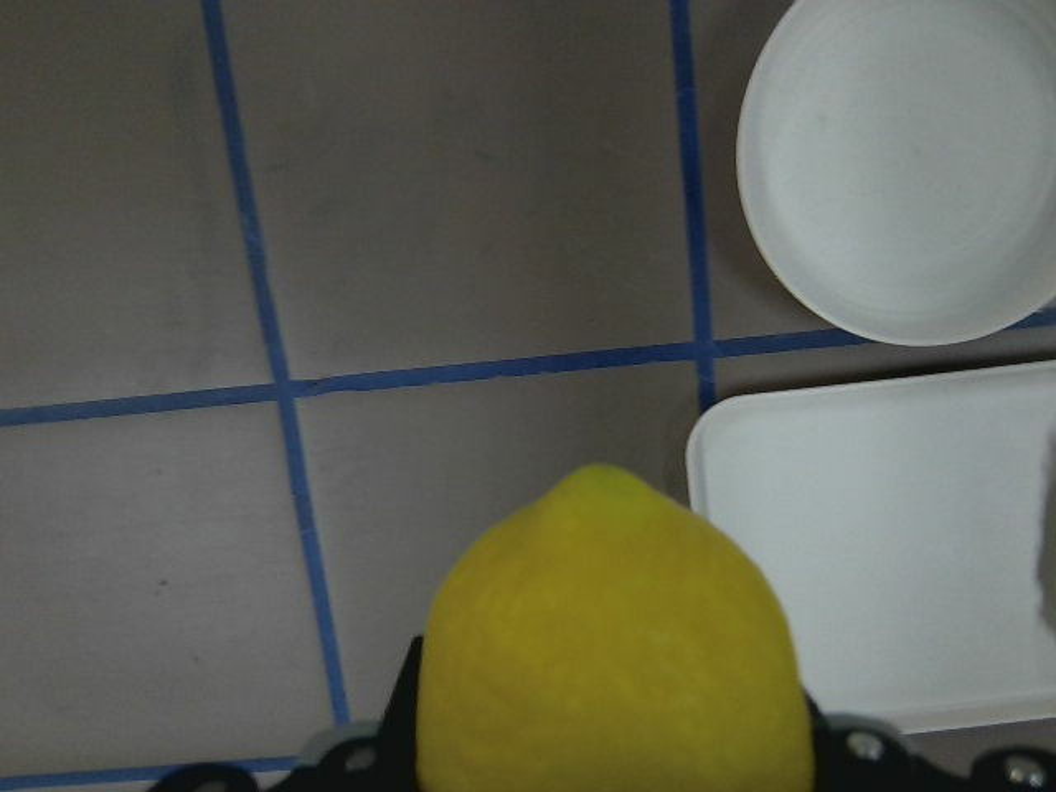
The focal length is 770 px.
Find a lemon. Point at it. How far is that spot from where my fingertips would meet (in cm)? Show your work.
Where the fingertips would meet: pixel (587, 672), depth ~ 16.0 cm
Lemon: pixel (611, 652), depth ~ 9.7 cm
Forward = object depth - fingertip depth = 9.7 - 16.0 = -6.3 cm
Right of the fingertips ~ -0.2 cm
Down from the fingertips ~ -2.5 cm
Total distance = sqrt(forward**2 + right**2 + down**2) = sqrt((-6.3)**2 + (-0.2)**2 + (-2.5)**2) = 6.8 cm
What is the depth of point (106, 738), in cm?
48.7
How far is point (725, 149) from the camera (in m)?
0.405
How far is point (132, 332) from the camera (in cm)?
43.0
